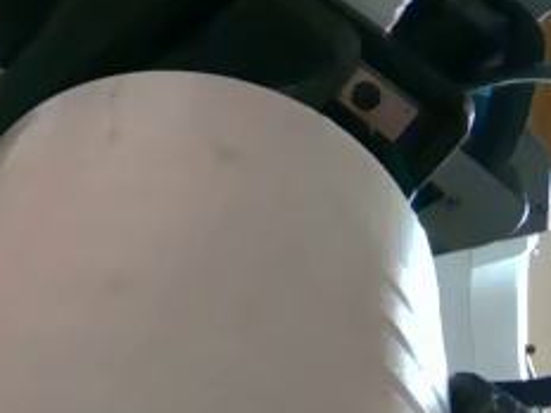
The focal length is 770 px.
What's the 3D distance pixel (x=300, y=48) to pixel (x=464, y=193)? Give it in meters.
0.122 m

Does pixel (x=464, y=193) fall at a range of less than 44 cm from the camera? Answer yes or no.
yes

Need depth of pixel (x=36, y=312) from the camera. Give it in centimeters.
7.2 cm

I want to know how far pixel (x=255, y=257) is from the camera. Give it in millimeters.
81 mm

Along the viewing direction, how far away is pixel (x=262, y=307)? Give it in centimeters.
7.6 cm

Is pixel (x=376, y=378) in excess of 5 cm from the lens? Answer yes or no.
yes

